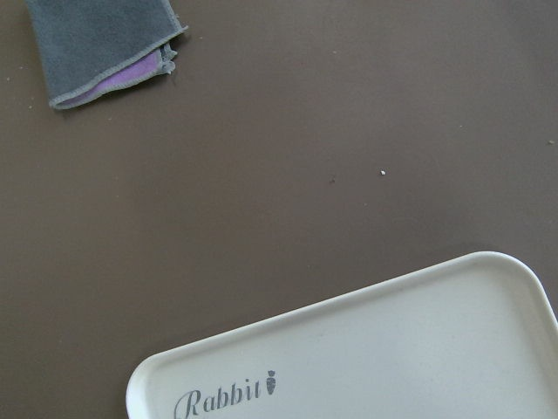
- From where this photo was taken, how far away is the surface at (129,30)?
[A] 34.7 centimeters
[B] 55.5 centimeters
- [A]
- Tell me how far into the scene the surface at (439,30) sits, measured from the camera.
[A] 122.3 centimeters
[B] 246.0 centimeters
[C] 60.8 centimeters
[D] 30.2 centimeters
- [D]
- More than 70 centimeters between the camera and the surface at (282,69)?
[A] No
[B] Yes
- [A]
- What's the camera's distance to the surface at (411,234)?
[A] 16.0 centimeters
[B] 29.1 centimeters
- [B]
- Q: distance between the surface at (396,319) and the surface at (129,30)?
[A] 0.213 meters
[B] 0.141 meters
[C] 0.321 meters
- [C]
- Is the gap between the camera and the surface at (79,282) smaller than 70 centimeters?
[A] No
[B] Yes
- [B]
